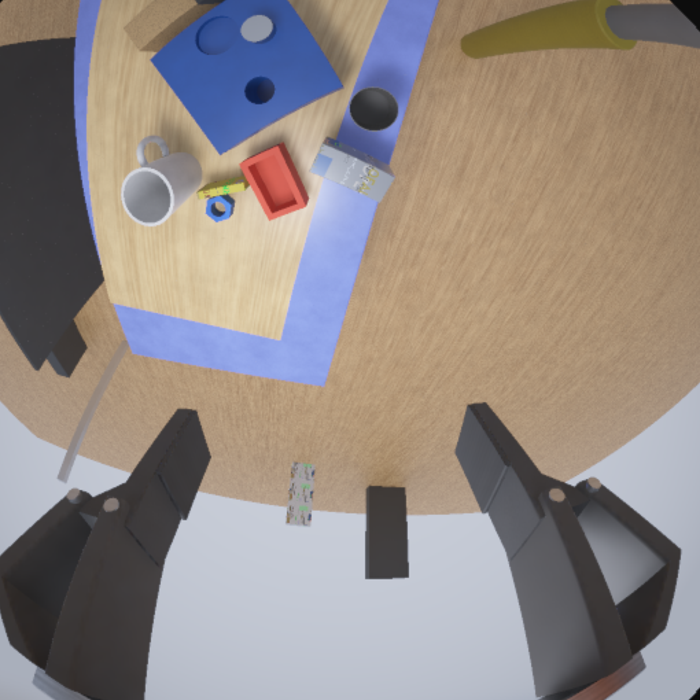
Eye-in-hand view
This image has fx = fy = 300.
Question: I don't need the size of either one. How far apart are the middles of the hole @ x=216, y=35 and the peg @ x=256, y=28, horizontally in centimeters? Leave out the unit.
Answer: 4.9

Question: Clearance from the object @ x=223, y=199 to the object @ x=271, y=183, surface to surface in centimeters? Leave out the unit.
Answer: 4.7

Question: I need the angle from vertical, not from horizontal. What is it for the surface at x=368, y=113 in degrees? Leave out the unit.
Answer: 90

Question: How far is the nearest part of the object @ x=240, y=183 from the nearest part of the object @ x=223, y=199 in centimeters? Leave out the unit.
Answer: 0.7

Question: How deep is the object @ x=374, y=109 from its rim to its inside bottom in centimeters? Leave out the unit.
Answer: 6.7

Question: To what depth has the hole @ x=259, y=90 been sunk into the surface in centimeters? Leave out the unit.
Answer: 5.0

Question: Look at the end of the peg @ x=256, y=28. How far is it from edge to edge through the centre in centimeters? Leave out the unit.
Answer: 3.2

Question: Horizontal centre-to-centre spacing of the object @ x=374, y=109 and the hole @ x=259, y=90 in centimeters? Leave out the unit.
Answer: 12.4

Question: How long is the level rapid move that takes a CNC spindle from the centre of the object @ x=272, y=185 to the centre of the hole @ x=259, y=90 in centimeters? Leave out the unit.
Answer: 12.7

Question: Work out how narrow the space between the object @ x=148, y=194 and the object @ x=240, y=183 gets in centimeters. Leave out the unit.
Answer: 0.8

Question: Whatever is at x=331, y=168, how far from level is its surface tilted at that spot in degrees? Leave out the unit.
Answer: 0

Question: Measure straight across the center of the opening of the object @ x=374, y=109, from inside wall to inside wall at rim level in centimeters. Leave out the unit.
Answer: 5.1

